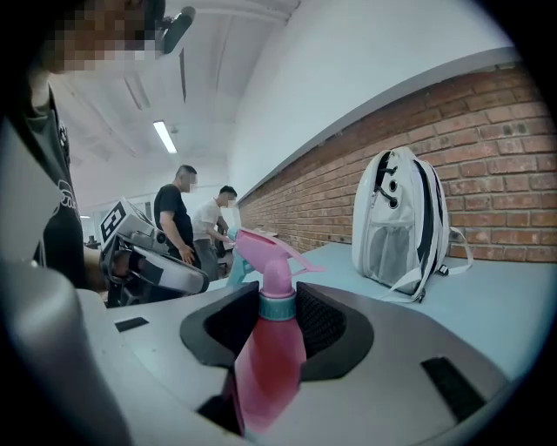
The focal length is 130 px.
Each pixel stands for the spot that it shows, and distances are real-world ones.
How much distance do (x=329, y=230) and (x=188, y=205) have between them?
3.92 meters

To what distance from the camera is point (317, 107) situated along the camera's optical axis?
2.003 ft

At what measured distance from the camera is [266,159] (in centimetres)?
131.6

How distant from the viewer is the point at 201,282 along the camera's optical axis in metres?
0.13

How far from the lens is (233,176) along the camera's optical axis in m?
3.08

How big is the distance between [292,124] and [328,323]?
108.9cm

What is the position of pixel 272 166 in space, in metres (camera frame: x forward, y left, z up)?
(1.218, 0.059, 0.520)

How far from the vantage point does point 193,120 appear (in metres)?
2.00

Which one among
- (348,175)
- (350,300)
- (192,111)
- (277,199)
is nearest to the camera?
(350,300)

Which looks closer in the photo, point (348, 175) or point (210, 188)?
point (348, 175)

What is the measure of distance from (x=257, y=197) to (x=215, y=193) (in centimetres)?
218.8

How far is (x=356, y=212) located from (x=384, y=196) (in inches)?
4.68

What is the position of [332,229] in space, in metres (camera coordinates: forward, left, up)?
(0.864, -0.370, -0.062)

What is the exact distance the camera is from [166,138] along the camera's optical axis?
1882 millimetres

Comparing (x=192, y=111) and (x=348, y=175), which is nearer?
(x=348, y=175)

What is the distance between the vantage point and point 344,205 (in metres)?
0.75

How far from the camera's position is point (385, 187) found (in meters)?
0.29

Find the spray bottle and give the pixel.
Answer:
(268, 366)
